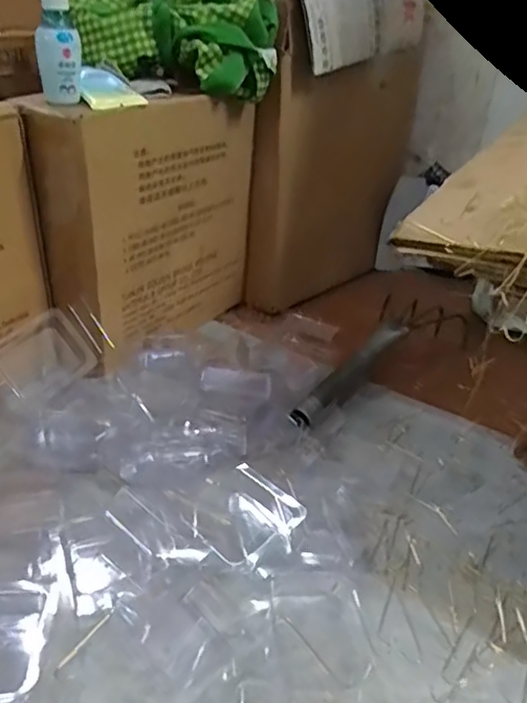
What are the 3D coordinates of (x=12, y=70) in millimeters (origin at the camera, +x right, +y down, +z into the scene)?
(-300, -333, 728)

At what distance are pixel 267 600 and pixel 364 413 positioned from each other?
0.262 metres

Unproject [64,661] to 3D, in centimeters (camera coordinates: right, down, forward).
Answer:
(-12.8, 19.9, 37.2)

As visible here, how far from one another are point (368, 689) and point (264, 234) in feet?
1.896

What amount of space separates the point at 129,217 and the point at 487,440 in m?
0.424

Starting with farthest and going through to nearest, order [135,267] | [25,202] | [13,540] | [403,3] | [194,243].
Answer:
1. [403,3]
2. [194,243]
3. [135,267]
4. [25,202]
5. [13,540]

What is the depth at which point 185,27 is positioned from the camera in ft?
2.113

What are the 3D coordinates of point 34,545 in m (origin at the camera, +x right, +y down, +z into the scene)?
(-0.172, 0.145, 0.438)

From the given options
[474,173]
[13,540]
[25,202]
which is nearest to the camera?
[13,540]

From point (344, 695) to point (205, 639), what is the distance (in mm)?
95

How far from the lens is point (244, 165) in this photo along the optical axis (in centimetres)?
77.2

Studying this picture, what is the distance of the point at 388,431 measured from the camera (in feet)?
2.019

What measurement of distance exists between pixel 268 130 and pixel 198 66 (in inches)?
5.23

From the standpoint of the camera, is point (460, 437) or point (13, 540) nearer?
point (13, 540)

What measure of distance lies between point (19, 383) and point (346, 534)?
37.7 centimetres

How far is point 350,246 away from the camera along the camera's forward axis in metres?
0.930

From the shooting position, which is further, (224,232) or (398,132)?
(398,132)

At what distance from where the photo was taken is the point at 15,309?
609 mm

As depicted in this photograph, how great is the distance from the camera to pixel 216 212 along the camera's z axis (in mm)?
759

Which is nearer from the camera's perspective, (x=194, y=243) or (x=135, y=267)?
(x=135, y=267)

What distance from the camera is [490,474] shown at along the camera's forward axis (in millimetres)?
569

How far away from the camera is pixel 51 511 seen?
1.513 feet

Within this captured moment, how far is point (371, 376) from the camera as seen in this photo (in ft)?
2.417
